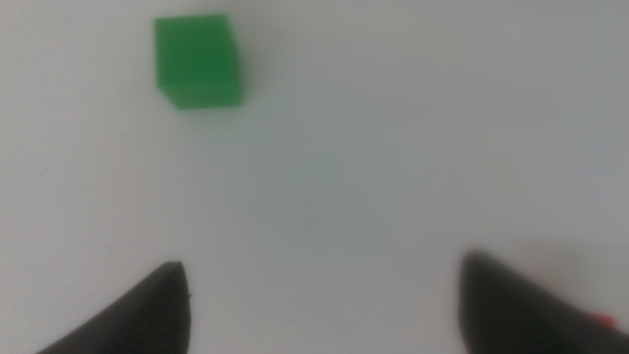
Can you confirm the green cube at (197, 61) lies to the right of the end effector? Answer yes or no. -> No
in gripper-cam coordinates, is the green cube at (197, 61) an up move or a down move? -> Needs to go up.
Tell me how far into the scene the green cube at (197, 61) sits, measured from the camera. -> Somewhere near 30.7 cm.
